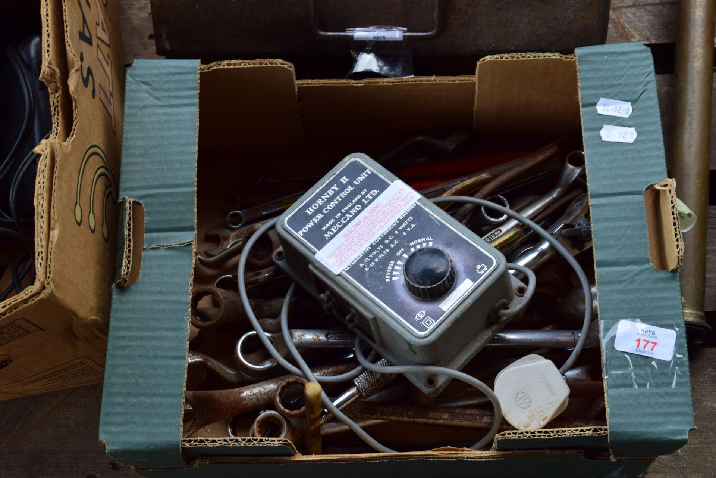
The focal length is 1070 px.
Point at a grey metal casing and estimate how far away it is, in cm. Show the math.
Pixel: (380, 319)
Endpoints: (277, 226), (490, 338)
Apparent size = sqrt((490 - 277)^2 + (338 - 226)^2) = 241 px
Real size ≈ 15.8 cm
Depth = focal length * real size / apparent size = 1070 * 15.8 / 241 = 70.1 cm
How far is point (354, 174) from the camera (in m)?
0.74
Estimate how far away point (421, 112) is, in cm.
82.5
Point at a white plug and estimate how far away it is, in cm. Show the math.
Pixel: (531, 392)
Endpoints: (525, 429), (537, 355)
Apparent size = sqrt((537 - 525)^2 + (429 - 355)^2) = 75 px
Real size ≈ 4.9 cm
Depth = focal length * real size / apparent size = 1070 * 4.9 / 75 = 69.9 cm
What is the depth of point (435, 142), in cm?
84.3
